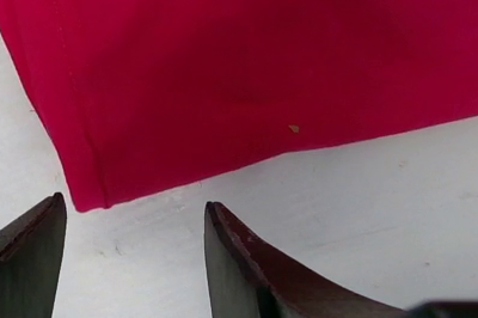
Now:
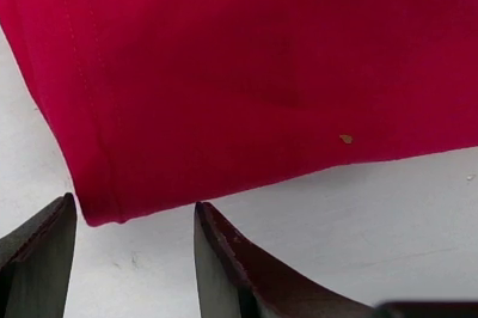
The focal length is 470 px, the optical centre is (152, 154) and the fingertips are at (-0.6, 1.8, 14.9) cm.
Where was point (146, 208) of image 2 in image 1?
[128, 195]
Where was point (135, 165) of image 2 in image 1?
[118, 155]
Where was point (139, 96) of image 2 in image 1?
[120, 95]
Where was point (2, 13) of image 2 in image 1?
[4, 28]
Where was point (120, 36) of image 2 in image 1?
[104, 45]
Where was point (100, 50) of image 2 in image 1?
[88, 57]
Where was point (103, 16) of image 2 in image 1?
[90, 28]
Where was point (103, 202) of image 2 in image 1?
[90, 190]
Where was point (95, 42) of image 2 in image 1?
[83, 50]
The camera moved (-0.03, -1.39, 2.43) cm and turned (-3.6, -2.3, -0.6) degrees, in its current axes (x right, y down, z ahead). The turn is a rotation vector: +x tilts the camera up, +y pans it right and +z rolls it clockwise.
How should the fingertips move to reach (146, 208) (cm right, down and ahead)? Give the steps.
In image 1: (128, 195)
Lens distortion: small
With the camera's turn undone = (128, 195) rotated by (3.6, 2.3, 0.6) degrees = (147, 165)
Parallax in y = 165 - 208 = -43 px
Pixels from centre = 165 - 154 = 11 px
Depth = (focal length * move down - pixels from centre * move ahead) / parallax = (470 * (-1.39) - 11 * 2.43) / (-43) = (-653.3 - 26.73) / (-43) = -680.03 / (-43) = 15.8 cm
Right of the camera = (x - centre x) * depth / focal length = (146 - 152) * 15.8 / 470 = -0.2 cm
Down from the camera = (y - centre y) * depth / focal length = (208 - 154) * 15.8 / 470 = 1.8 cm
Offset = (right, down, depth) - fingertips = (-0.2, 1.8, 15.8) - (-0.6, 1.8, 14.9) = (0.4, 0.0, 0.9) cm
Is that point where the fingertips would close? maybe
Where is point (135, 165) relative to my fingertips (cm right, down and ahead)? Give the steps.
In image 1: (118, 155)
Lens distortion: small
With the camera's turn undone = (118, 155) rotated by (3.6, 2.3, 0.6) degrees = (137, 125)
Parallax in y = 125 - 165 = -40 px
Pixels from centre = 125 - 154 = -29 px
Depth = (focal length * move down - pixels from centre * move ahead) / parallax = (470 * (-1.39) - (-29) * 2.43) / (-40) = (-653.3 - (-70.47)) / (-40) = -582.83 / (-40) = 14.6 cm
Right of the camera = (x - centre x) * depth / focal length = (135 - 152) * 14.6 / 470 = -0.5 cm
Down from the camera = (y - centre y) * depth / focal length = (165 - 154) * 14.6 / 470 = 0.3 cm
Offset = (right, down, depth) - fingertips = (-0.5, 0.3, 14.6) - (-0.6, 1.8, 14.9) = (0.1, -1.5, -0.3) cm
Is that point where the fingertips would close? maybe
